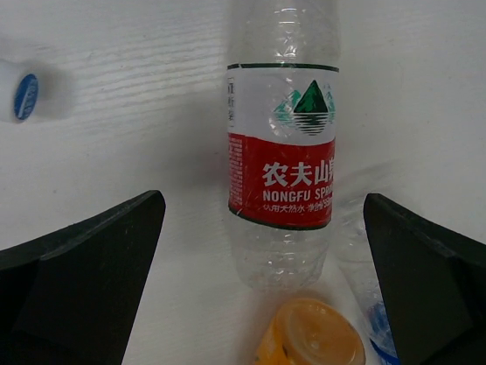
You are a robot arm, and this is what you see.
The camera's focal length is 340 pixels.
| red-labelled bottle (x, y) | (281, 164) |
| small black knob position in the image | no small black knob in view |
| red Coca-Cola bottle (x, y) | not in frame |
